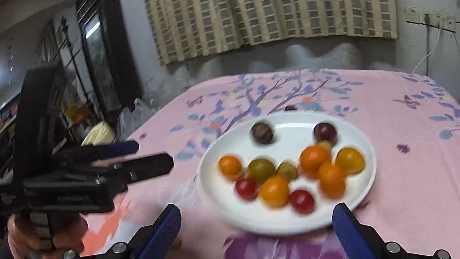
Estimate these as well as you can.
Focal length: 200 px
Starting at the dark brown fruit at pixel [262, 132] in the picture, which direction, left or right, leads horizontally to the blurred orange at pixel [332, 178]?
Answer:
Right.
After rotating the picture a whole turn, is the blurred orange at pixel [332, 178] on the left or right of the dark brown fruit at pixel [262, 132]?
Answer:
Right.
